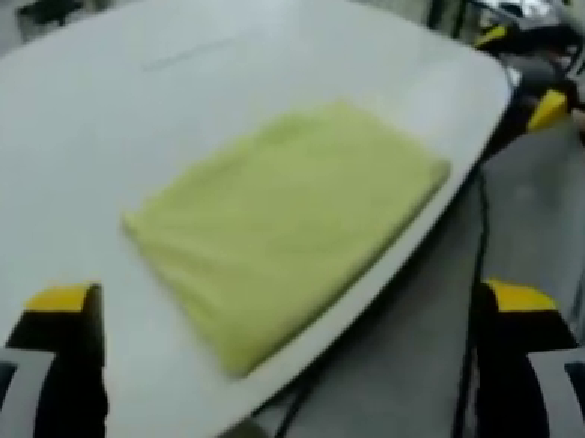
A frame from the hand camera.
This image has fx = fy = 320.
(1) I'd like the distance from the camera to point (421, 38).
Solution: 695 mm, roughly.
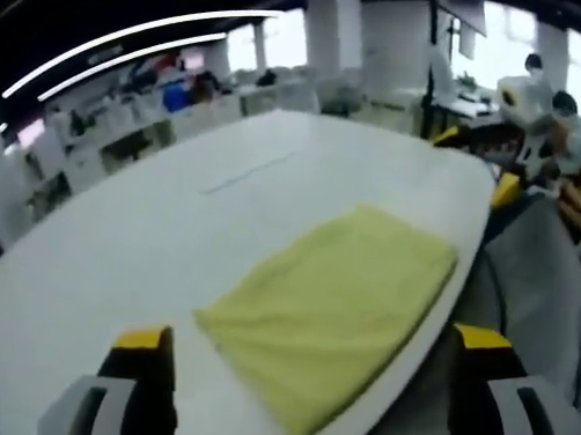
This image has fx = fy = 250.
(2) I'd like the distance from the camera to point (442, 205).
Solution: 463 mm, roughly.
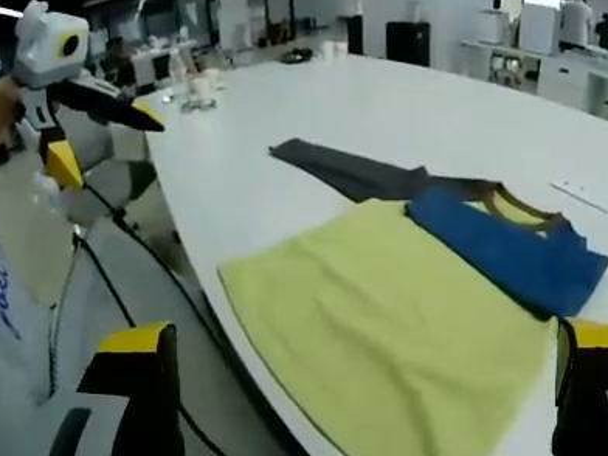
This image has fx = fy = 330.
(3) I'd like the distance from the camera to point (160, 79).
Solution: 4719 mm, roughly.
